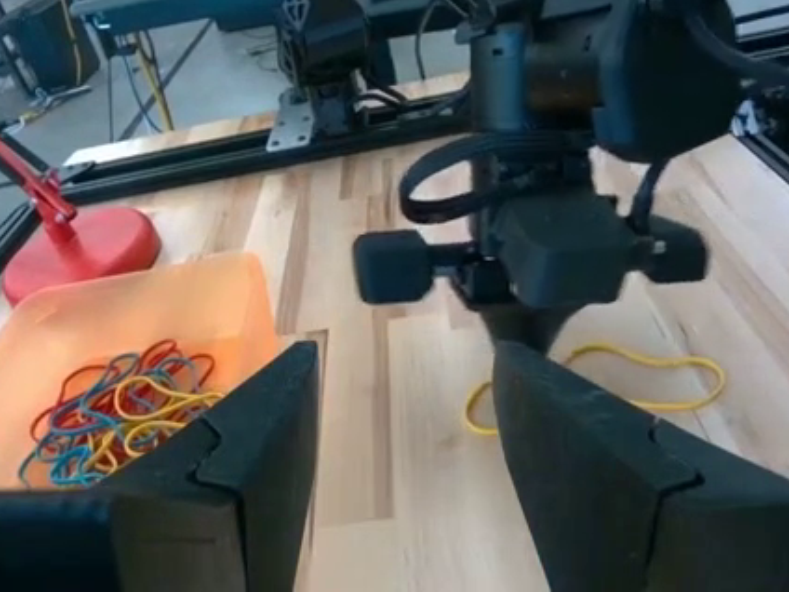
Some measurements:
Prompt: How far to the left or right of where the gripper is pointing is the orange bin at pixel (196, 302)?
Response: left 12.6 centimetres

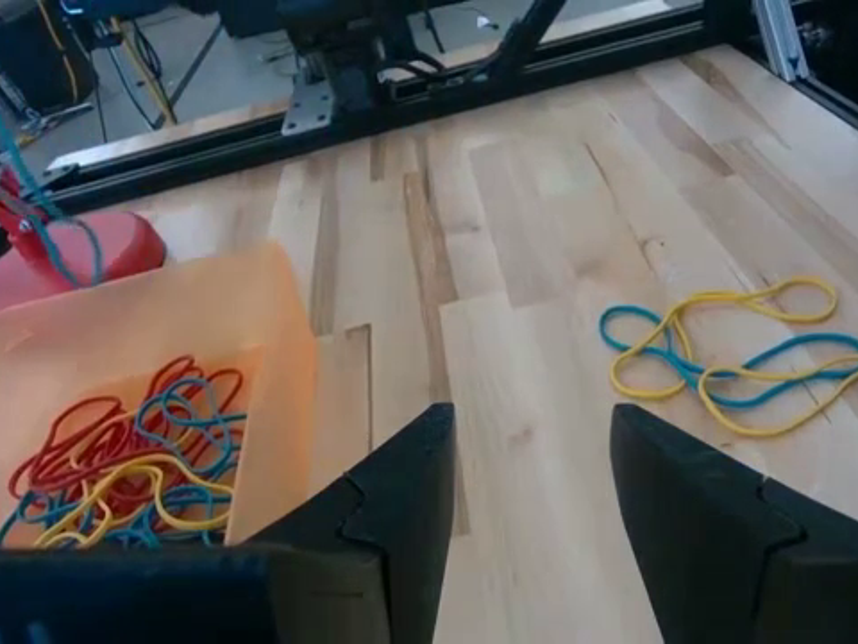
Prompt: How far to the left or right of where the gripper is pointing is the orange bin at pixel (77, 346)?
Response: left 26.1 centimetres

